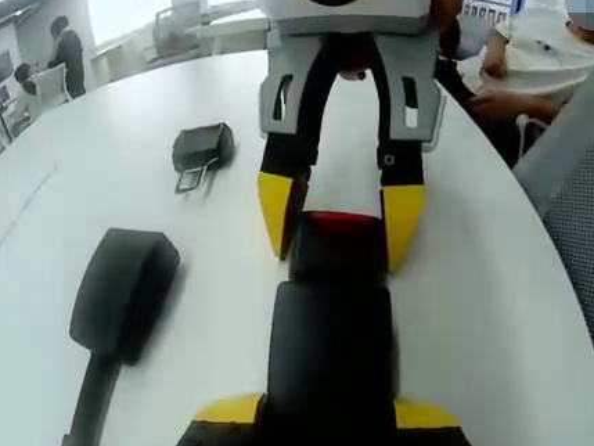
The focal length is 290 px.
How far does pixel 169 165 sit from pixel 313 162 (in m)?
0.156

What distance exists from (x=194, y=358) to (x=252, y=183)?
0.136 metres

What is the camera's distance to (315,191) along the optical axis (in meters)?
0.213

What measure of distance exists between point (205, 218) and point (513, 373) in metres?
0.215

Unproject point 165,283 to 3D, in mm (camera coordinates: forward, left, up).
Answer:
(157, 77, -33)

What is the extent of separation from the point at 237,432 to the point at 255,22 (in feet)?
6.722

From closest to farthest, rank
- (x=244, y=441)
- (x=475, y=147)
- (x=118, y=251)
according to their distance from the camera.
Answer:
(x=244, y=441)
(x=118, y=251)
(x=475, y=147)

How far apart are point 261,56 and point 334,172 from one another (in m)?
0.467

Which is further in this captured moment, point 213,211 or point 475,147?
point 475,147

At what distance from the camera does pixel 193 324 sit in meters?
0.144

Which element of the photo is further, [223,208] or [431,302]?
[223,208]

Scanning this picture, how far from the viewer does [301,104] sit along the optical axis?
0.154m

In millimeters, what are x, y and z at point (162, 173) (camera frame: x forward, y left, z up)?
(247, 122, 47)

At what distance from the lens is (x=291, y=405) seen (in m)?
0.088

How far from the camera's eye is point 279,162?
0.528 ft

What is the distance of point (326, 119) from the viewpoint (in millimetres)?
297

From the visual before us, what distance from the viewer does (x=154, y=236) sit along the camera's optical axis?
15.7cm

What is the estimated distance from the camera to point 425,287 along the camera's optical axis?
0.499 ft

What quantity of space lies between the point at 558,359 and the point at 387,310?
0.408ft

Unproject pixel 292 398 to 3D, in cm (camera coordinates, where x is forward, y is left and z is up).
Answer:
(9.0, 0.2, -6.0)

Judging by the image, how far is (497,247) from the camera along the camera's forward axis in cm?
17.0

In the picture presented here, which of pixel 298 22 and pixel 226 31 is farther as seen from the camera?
pixel 226 31

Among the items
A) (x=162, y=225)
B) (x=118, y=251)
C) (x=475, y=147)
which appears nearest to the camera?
(x=118, y=251)
